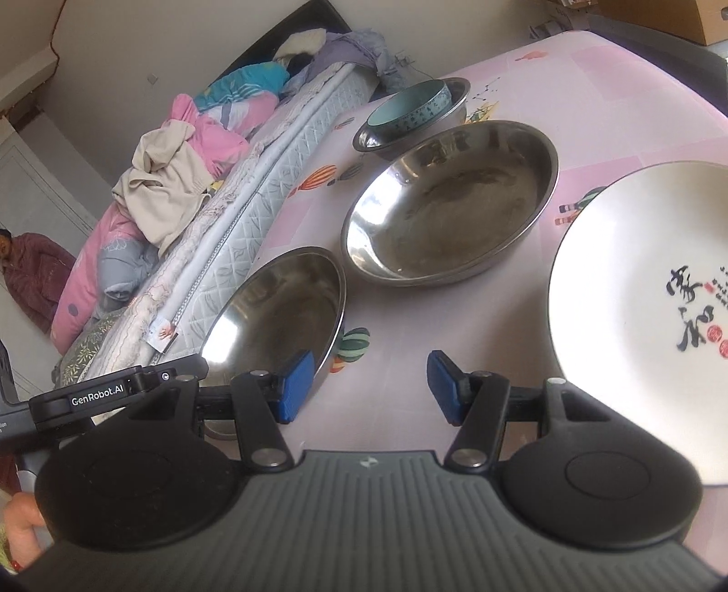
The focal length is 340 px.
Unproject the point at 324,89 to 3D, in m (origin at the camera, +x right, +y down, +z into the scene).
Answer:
(-0.171, -0.730, 1.170)

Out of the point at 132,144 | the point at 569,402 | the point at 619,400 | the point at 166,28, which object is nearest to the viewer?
the point at 569,402

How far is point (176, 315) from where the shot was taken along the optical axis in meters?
0.61

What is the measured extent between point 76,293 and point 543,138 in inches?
60.02

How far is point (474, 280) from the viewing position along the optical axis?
0.23 meters

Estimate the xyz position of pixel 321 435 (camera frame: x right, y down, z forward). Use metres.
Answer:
(-0.034, 0.111, 0.221)

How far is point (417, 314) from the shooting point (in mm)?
243

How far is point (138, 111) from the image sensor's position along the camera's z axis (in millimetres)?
2168

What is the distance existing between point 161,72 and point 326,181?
2.47 metres

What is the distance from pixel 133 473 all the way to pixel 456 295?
0.22m

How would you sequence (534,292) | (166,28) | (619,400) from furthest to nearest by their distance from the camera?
(166,28), (534,292), (619,400)

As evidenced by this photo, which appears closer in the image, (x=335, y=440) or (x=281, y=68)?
(x=335, y=440)

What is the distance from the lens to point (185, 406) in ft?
0.23

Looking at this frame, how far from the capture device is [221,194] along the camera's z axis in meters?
0.77

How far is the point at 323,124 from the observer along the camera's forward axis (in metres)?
1.15

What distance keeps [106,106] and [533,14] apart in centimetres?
342.4

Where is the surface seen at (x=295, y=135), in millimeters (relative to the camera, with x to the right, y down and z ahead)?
(-235, -456, 1010)

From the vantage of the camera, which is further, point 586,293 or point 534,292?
point 534,292

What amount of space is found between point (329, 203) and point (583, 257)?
1.163ft

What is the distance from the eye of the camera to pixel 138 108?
2147 millimetres

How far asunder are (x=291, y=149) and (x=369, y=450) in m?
0.97

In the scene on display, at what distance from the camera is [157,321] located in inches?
22.03
